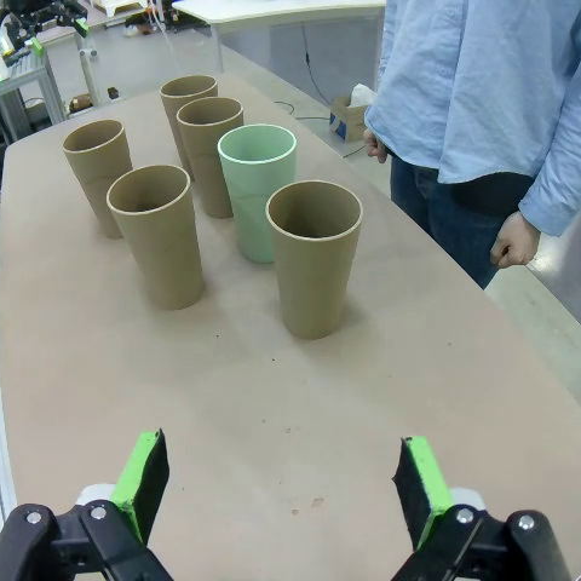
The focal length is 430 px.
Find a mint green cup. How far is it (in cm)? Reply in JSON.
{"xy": [269, 168], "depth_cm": 44.1}
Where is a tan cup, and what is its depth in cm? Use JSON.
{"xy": [172, 236], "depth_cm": 43.4}
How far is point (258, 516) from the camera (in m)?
0.365
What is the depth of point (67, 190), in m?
0.727
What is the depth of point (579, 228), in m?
1.861
